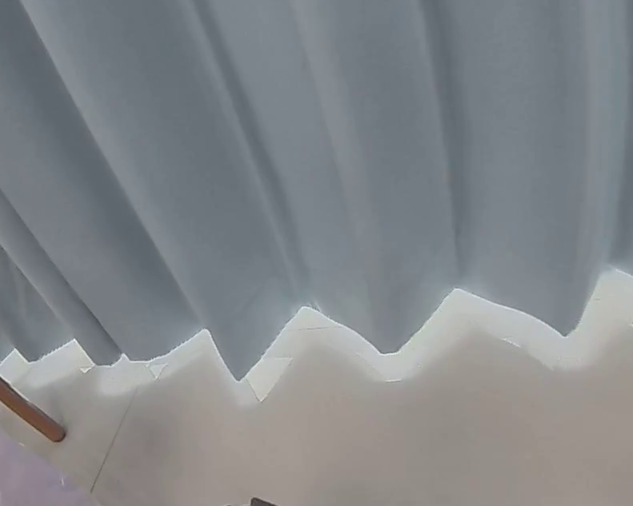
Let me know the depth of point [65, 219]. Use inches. Approx. 17.8 in
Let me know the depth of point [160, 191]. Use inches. Approx. 14.5 in
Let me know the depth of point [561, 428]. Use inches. Approx. 14.3 in
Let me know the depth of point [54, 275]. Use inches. Approx. 19.4 in
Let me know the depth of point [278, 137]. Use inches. Approx. 16.5 in
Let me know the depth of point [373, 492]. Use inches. Approx. 14.4 in
